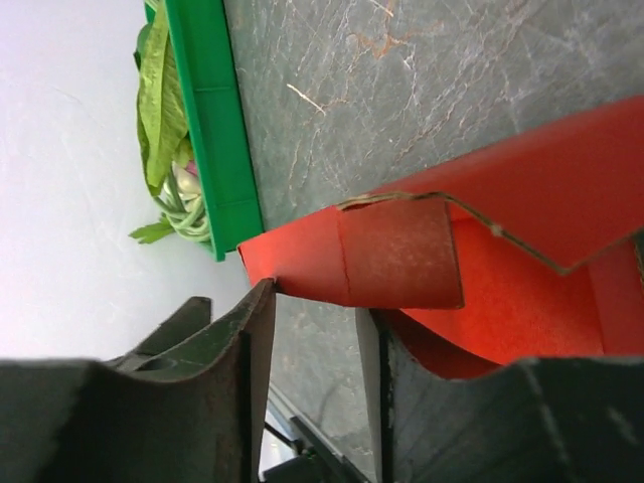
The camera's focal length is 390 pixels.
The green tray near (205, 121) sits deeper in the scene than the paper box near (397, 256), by 32.9 centimeters.
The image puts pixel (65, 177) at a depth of 60.5 centimeters.
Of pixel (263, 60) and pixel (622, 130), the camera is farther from pixel (263, 60).
